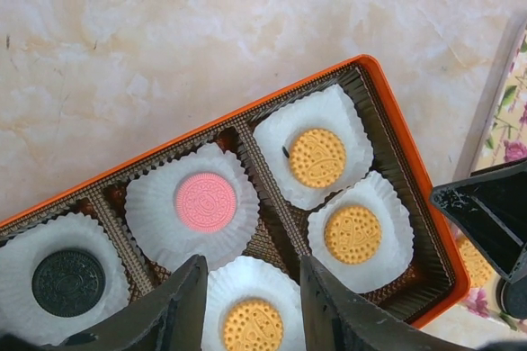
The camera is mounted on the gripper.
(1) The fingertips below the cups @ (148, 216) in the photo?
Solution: Yes.
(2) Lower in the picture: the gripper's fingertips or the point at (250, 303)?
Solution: The point at (250, 303) is lower in the picture.
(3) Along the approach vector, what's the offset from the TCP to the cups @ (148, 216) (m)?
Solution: I'd say 0.091 metres.
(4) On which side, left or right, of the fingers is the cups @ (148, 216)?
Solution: Confirmed: left.
